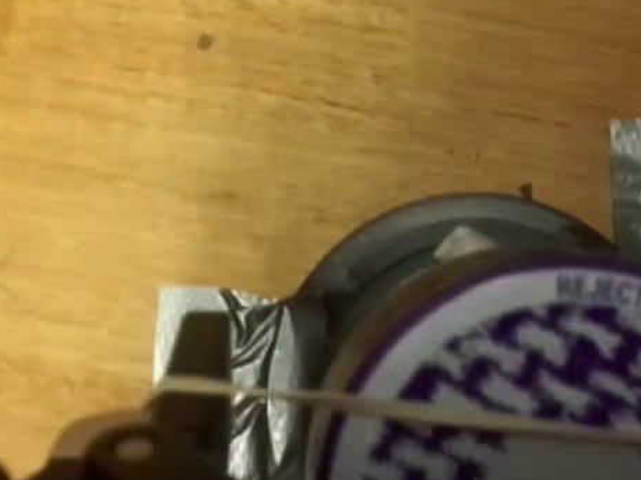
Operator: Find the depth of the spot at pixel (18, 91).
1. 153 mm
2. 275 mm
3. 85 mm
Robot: 2.
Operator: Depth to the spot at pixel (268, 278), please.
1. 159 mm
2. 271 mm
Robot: 2.
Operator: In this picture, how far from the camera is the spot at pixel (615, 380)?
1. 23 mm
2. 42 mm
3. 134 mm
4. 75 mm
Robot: 3.
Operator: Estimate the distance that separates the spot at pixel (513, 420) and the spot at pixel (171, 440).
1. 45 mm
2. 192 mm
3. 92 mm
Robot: 1.
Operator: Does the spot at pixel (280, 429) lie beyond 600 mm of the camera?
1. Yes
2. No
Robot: 2.
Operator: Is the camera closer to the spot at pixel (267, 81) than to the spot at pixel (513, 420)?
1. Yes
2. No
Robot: 2.
